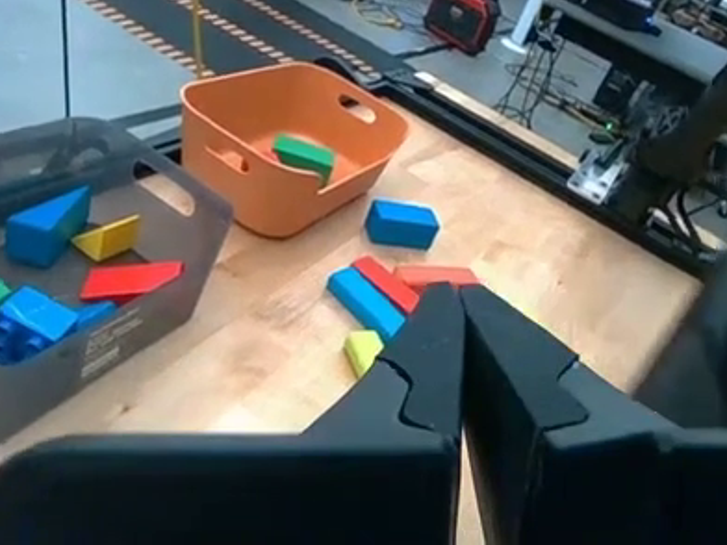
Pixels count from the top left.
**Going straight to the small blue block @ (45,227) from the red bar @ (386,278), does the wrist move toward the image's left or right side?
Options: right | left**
left

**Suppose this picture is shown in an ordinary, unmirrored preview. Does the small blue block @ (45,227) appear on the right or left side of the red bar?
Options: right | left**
left

